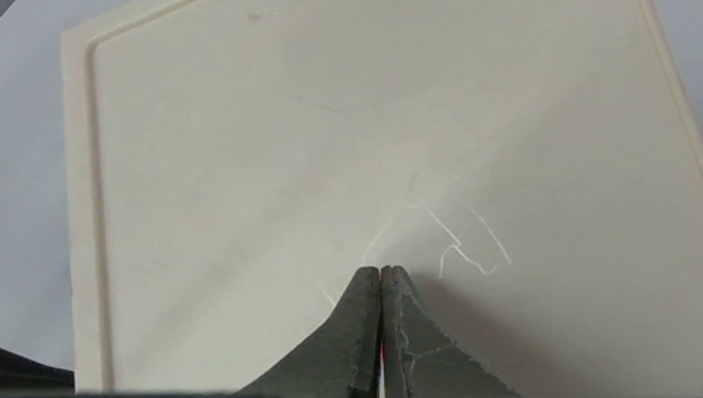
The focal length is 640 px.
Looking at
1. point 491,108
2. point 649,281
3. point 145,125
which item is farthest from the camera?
point 145,125

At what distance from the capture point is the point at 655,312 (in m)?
0.132

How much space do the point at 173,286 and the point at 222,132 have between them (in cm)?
4.3

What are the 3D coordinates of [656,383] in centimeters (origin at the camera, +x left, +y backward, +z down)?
(-6.4, -12.9, 3.9)

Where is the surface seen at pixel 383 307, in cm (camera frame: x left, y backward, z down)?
(-0.6, -11.9, 2.0)

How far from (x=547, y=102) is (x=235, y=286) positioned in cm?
9.0

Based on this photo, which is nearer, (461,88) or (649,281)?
(649,281)

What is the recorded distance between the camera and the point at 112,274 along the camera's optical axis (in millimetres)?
178

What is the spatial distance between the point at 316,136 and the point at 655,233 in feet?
0.281

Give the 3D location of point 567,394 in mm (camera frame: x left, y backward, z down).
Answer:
(-47, -135, 42)

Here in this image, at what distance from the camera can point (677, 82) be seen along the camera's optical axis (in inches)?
5.58

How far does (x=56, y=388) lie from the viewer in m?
0.318

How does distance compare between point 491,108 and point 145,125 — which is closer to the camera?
point 491,108

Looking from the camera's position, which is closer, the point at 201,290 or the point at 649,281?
the point at 649,281

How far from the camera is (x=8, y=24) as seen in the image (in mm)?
605

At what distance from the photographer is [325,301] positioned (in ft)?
0.515

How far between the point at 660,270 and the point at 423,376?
7.7cm

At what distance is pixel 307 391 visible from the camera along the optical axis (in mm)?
78

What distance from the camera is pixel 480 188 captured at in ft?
0.499

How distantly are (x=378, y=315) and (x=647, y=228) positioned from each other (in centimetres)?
6.6

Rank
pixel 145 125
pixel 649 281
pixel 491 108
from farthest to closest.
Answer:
pixel 145 125 > pixel 491 108 > pixel 649 281

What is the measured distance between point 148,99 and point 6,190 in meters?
0.430

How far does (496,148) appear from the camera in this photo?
153 millimetres
